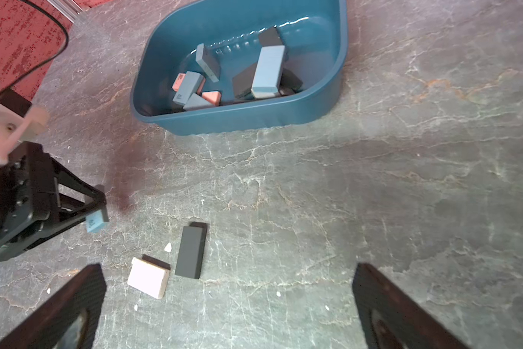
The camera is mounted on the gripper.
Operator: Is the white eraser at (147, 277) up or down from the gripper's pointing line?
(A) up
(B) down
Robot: (B)
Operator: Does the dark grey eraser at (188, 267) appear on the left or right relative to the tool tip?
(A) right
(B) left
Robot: (B)
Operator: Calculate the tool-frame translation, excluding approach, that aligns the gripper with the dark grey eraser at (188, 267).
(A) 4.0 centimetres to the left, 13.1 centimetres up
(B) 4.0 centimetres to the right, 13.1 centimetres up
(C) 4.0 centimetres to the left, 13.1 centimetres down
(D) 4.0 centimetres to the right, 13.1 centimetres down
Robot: (C)
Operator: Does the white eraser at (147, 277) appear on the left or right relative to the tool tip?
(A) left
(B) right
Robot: (A)
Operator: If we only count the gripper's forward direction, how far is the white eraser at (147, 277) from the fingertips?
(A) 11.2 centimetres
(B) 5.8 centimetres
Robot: (A)
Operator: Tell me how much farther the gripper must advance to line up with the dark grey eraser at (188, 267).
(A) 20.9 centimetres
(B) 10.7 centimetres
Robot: (B)
